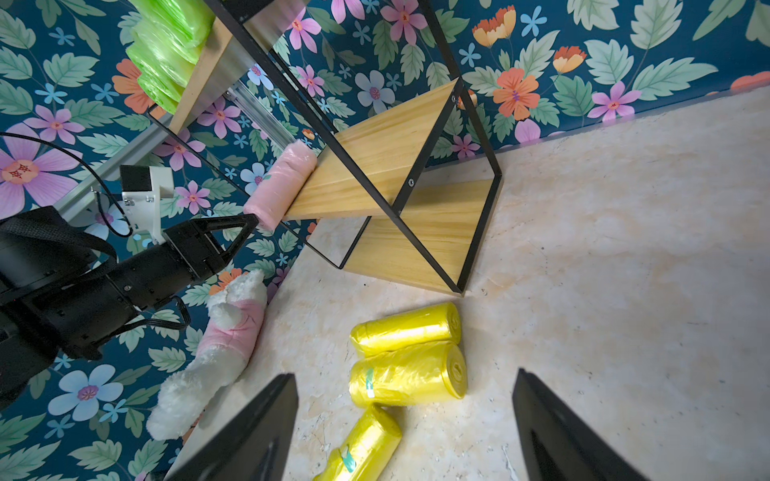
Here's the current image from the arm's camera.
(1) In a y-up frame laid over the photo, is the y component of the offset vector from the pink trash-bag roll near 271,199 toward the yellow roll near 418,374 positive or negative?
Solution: negative
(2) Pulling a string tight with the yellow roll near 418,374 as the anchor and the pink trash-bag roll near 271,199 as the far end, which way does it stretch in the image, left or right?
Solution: left
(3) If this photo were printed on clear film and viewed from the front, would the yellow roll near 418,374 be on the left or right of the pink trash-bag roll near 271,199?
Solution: right
